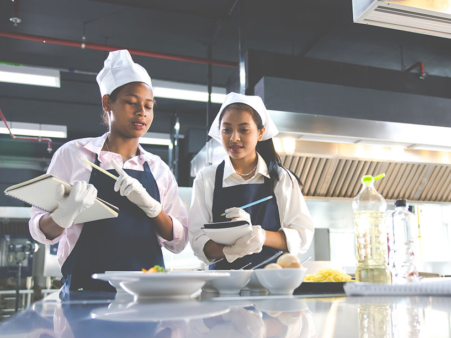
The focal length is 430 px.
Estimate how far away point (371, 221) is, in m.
1.085
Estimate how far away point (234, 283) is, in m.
1.065
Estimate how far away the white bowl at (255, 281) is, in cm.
118.6
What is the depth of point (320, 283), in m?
1.185
